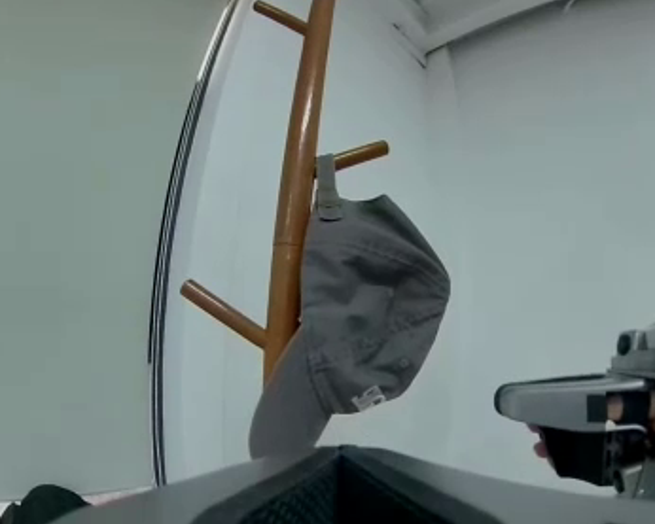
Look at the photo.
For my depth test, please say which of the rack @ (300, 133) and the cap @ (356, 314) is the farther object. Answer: The more distant is the rack.
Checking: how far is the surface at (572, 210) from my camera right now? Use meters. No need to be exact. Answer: About 0.80 m.
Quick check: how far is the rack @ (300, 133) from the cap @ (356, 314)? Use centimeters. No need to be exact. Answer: roughly 18 cm
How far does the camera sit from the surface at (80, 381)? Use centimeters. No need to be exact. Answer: The surface at (80, 381) sits about 50 cm away.
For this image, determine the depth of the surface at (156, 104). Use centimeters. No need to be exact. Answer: The depth is 66 cm.
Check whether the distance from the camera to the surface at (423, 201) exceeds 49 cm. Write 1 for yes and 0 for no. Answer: 1
